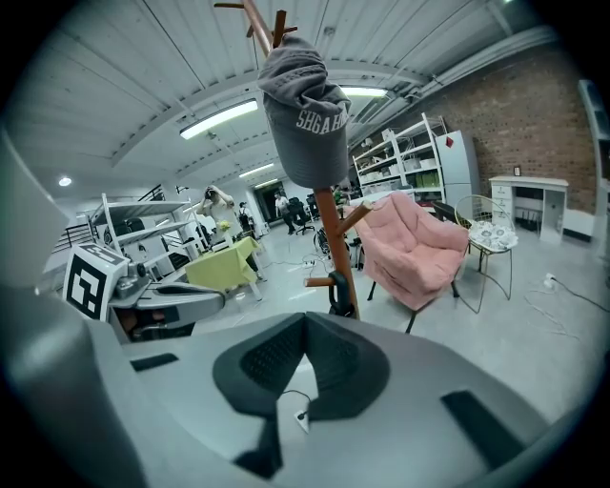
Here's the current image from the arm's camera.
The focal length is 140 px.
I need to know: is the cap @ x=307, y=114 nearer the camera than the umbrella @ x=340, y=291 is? yes
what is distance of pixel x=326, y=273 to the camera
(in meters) Around 1.83 m.
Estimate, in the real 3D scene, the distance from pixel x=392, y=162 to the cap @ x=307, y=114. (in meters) Straight line: 3.95 m.
